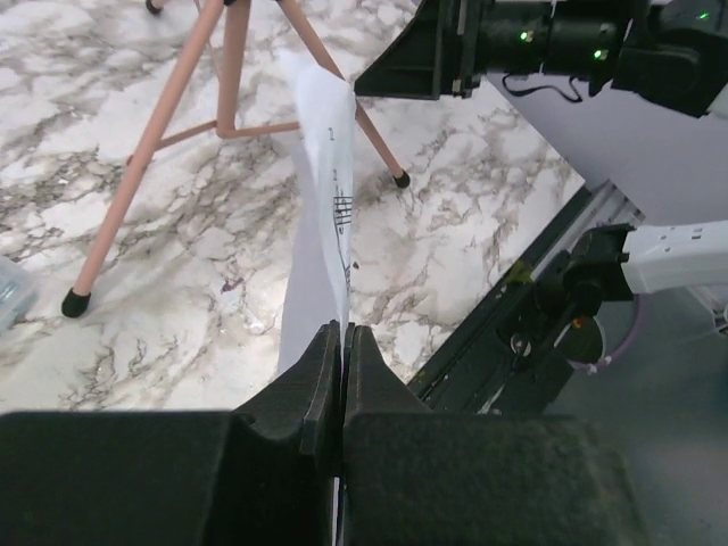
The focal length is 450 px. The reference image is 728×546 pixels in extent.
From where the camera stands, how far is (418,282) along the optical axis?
1.835 feet

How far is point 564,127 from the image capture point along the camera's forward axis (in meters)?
0.76

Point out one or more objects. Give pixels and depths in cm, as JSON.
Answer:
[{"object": "white sheet-music page", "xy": [328, 193], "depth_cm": 12.3}]

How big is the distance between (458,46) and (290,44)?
369 mm

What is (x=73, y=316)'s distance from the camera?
40.3 cm

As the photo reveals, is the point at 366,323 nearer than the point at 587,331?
Yes

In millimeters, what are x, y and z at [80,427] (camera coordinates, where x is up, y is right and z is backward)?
(-11, -22, -34)

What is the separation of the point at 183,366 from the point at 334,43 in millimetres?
520

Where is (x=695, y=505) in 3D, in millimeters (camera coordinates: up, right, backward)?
(-297, 429, -577)

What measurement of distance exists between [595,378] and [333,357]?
59.3cm

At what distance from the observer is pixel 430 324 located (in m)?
0.54

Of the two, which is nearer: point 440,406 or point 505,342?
point 440,406

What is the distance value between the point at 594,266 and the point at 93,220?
531mm

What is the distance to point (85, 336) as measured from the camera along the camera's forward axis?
0.41 m

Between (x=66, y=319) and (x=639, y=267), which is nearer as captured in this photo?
(x=66, y=319)

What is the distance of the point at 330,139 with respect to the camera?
121mm

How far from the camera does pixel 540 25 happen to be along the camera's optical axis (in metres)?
0.34

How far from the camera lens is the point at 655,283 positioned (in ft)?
1.51
